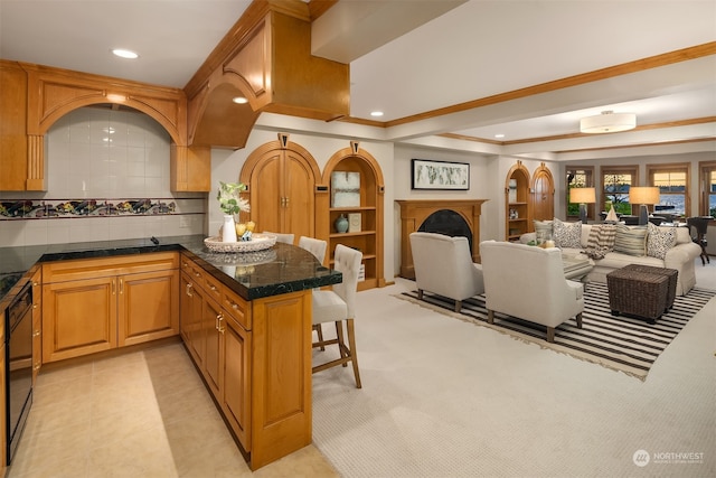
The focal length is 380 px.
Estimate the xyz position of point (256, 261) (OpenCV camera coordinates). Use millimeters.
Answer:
(-681, 150, 2584)

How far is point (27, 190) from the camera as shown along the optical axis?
311 cm

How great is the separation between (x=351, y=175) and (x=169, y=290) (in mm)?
3145

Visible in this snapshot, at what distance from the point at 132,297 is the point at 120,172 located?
1344 mm

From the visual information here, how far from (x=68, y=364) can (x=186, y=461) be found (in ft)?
5.89

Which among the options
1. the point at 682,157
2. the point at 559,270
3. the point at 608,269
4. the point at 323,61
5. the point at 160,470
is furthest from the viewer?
the point at 682,157

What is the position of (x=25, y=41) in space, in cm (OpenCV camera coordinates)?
(-225, -133, 259)

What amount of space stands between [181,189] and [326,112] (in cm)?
217

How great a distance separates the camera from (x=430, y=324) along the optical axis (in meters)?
4.13

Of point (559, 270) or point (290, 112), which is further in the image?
point (559, 270)

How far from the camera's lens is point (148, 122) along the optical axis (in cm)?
393

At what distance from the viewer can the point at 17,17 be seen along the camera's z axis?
2.26 meters

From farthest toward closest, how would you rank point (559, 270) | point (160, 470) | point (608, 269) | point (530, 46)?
point (608, 269)
point (559, 270)
point (530, 46)
point (160, 470)

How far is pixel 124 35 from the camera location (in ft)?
8.20

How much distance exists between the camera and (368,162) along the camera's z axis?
5633 millimetres

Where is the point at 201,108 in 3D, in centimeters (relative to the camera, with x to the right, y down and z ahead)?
(-132, -111, 325)

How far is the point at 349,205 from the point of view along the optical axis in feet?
18.8

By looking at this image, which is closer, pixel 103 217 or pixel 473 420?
pixel 473 420

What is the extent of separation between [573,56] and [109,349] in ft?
14.7

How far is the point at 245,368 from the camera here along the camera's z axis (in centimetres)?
192

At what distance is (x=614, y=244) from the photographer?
6.04m

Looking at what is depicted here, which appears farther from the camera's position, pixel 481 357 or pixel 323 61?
pixel 481 357

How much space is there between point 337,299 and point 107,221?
2604 mm
